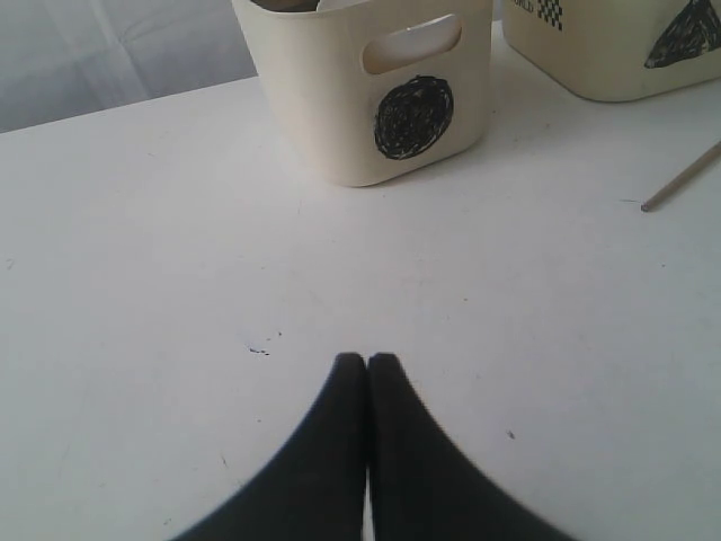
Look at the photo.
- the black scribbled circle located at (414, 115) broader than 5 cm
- Yes.
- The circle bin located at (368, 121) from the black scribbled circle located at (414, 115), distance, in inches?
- Best guess: 1.5 in.
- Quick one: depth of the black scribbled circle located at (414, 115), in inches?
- Close to 16.9 in.
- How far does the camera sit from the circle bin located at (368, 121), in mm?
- It's roughly 418 mm from the lens.
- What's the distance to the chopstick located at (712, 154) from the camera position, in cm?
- 42.1 cm from the camera.
